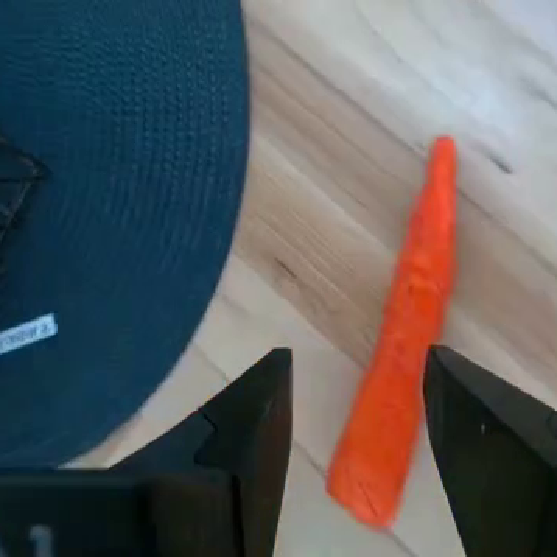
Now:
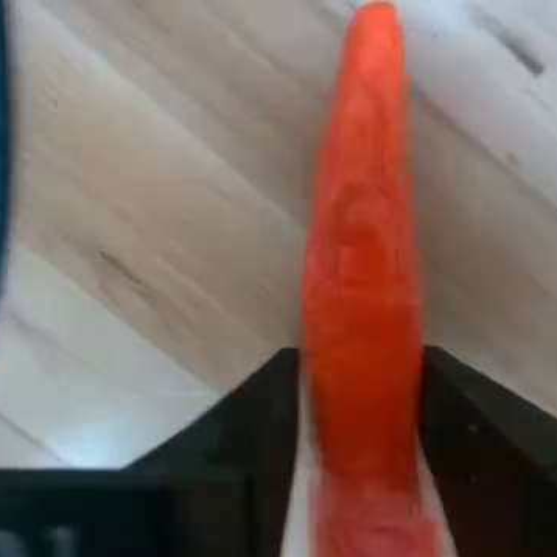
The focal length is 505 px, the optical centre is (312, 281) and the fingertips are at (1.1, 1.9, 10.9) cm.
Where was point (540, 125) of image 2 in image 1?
[513, 198]
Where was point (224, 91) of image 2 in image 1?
[354, 181]
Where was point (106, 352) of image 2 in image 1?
[274, 319]
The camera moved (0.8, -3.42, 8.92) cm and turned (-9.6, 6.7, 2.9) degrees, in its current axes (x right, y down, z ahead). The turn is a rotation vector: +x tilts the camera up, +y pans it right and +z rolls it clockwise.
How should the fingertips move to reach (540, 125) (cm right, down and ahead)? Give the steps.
In image 1: (513, 198)
Lens distortion: small
Corrected for the turn = (513, 198) rotated by (9.6, -6.7, -2.9) degrees = (448, 104)
Shift in x = 448 − 540 = -92 px
Pixels from centre = 448 − 312 = 136 px
Depth = (focal length × move right − pixels from centre × move ahead) / shift = (505 × 0.8 − 136 × 8.92) / (-92) = (404 − 1213.12) / (-92) = -809.12 / (-92) = 8.8 cm
Right of the camera = (x − centre x) × depth / focal length = (540 − 312) × 8.8 / 505 = 4.0 cm
Down from the camera = (y − centre y) × depth / focal length = (125 − 281) × 8.8 / 505 = -2.7 cm
Offset = (right, down, depth) − fingertips = (4.0, -2.7, 8.8) − (1.1, 1.9, 10.9) = (2.9, -4.6, -2.1) cm
Between the fingers? no
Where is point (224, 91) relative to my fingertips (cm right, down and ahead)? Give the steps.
In image 1: (354, 181)
Lens distortion: small
Corrected for the turn = (354, 181) rotated by (9.6, -6.7, -2.9) degrees = (288, 89)
Shift in x = 288 − 224 = 64 px
Pixels from centre = 288 − 312 = -24 px
Depth = (focal length × move right − pixels from centre × move ahead) / shift = (505 × 0.8 − (-24) × 8.92) / 64 = (404 − (-214.08)) / 64 = 618.08 / 64 = 9.7 cm
Right of the camera = (x − centre x) × depth / focal length = (224 − 312) × 9.7 / 505 = -1.7 cm
Down from the camera = (y − centre y) × depth / focal length = (91 − 281) × 9.7 / 505 = -3.6 cm
Offset = (right, down, depth) − fingertips = (-1.7, -3.6, 9.7) − (1.1, 1.9, 10.9) = (-2.8, -5.5, -1.2) cm
Between the fingers? no
